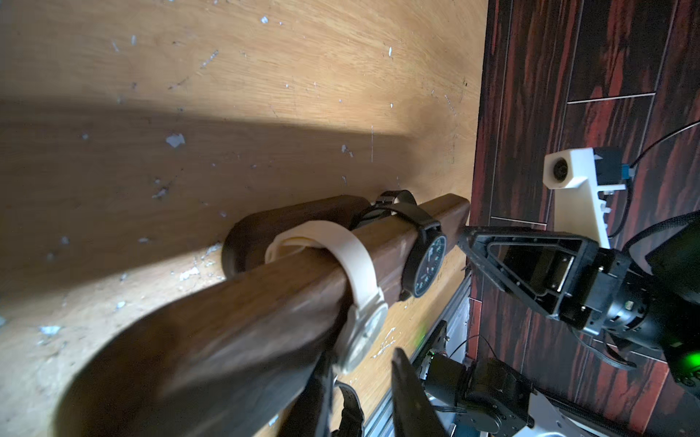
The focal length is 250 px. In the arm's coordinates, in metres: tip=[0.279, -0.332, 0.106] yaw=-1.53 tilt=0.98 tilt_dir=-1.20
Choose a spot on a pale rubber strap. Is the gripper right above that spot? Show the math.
Pale rubber strap: pixel (362, 288)
Where the gripper would land: (358, 359)
Offset right in the image: about 0.003 m
Offset up in the image: about 0.027 m
Image right, in the arm's axes = (cos(yaw), sin(yaw)) = (cos(-1.53), sin(-1.53)) = (0.041, -0.999)
Image up, in the arm's axes = (-sin(yaw), cos(yaw)) = (0.999, 0.041)
Move = offset right * image right + offset up * image up = 0.003 * (0.041, -0.999) + 0.027 * (0.999, 0.041) = (0.027, -0.002) m
Target = tip + move = (0.279, -0.332) + (0.027, -0.002) = (0.306, -0.334) m
Distance to move = sqrt(0.027^2 + (-0.002)^2) = 0.027 m
Lined up (within 0.02 m)? 0.027 >= 0.02, so no
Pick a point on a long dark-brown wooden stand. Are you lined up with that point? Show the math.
Long dark-brown wooden stand: pixel (265, 303)
Where the gripper would land: (358, 359)
Offset right in the image: about -0.033 m
Offset up in the image: about 0.034 m
Image right, in the arm's axes = (cos(yaw), sin(yaw)) = (cos(-1.53), sin(-1.53)) = (0.041, -0.999)
Image up, in the arm's axes = (-sin(yaw), cos(yaw)) = (0.999, 0.041)
Move = offset right * image right + offset up * image up = -0.033 * (0.041, -0.999) + 0.034 * (0.999, 0.041) = (0.033, 0.034) m
Target = tip + move = (0.279, -0.332) + (0.033, 0.034) = (0.312, -0.298) m
Distance to move = sqrt(0.033^2 + 0.034^2) = 0.047 m
Lined up (within 0.02 m)? 0.047 >= 0.02, so no
